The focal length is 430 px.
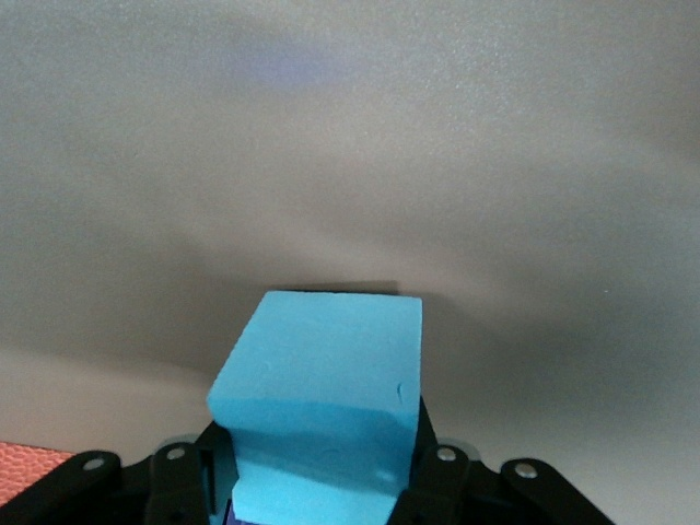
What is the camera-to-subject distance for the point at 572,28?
13.8 cm

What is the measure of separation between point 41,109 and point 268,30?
8.2 cm

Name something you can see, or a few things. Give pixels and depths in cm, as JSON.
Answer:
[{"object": "cyan block", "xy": [324, 398], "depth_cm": 11.9}]

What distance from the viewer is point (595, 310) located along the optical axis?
18.4 cm

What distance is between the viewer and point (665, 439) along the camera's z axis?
0.717ft

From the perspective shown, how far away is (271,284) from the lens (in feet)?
0.56

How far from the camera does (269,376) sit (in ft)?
0.42

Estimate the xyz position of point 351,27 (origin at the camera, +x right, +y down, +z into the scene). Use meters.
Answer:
(-0.001, -0.077, 0.135)

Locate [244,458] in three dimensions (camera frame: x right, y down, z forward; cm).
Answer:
(-3.3, 5.9, 12.9)

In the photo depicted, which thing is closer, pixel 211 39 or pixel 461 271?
pixel 211 39

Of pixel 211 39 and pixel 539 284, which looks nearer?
pixel 211 39

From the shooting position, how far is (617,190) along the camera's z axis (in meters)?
0.16

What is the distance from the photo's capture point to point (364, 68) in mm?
140

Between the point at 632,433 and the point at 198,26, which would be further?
the point at 632,433

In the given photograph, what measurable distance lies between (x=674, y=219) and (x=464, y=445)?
0.457 ft

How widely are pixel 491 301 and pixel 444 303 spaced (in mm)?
20

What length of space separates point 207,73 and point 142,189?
0.05 meters

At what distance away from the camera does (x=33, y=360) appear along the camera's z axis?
0.18 m
